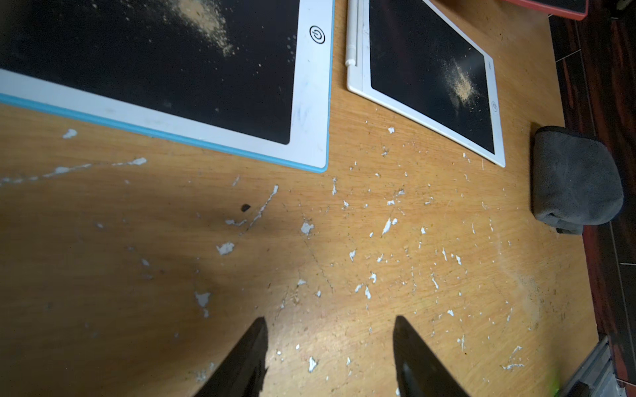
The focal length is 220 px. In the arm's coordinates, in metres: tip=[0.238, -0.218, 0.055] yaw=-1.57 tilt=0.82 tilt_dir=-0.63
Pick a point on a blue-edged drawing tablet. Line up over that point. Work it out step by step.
Blue-edged drawing tablet: at (155, 67)
Spot straight below the gripper: (283, 301)
Gap right in the picture ≈ -0.074 m
Gap up in the picture ≈ 0.115 m
Picture right, in the arm's axes = (cos(yaw), sin(yaw)) = (cos(-1.57), sin(-1.57)) = (0.001, -1.000)
Picture up, in the arm's axes = (-sin(yaw), cos(yaw)) = (1.000, 0.001)
Move = gap right × picture right + gap up × picture up = -0.074 × (0.001, -1.000) + 0.115 × (1.000, 0.001) = (0.115, 0.074) m
Target = tip + move = (0.238, -0.218) + (0.115, 0.074) = (0.353, -0.144) m
Distance to move = √(0.115² + 0.074²) = 0.137 m
Lined up to begin with (within 0.02 m)? 0.137 ≥ 0.02, so no
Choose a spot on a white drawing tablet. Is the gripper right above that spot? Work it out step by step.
White drawing tablet: at (426, 76)
Spot straight below the gripper: (283, 301)
Gap right in the picture ≈ 0.146 m
Gap up in the picture ≈ 0.192 m
Picture right, in the arm's axes = (cos(yaw), sin(yaw)) = (cos(-1.57), sin(-1.57)) = (0.001, -1.000)
Picture up, in the arm's axes = (-sin(yaw), cos(yaw)) = (1.000, 0.001)
Move = gap right × picture right + gap up × picture up = 0.146 × (0.001, -1.000) + 0.192 × (1.000, 0.001) = (0.192, -0.146) m
Target = tip + move = (0.238, -0.218) + (0.192, -0.146) = (0.430, -0.364) m
Distance to move = √(0.192² + (-0.146)²) = 0.241 m
Lined up (within 0.02 m)? 0.241 ≥ 0.02, so no
